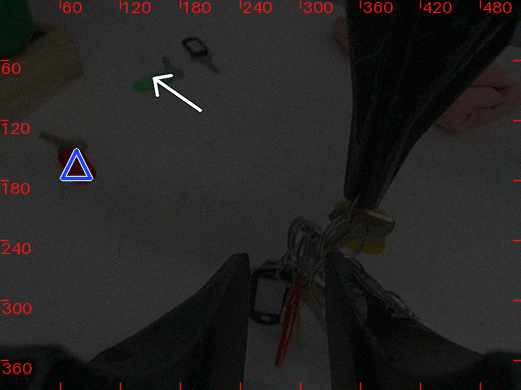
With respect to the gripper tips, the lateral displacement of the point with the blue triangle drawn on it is 185 mm to the left.
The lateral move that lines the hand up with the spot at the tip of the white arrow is 146 mm to the left.
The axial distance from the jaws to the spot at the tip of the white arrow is 345 mm.
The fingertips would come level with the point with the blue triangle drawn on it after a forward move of 202 mm.
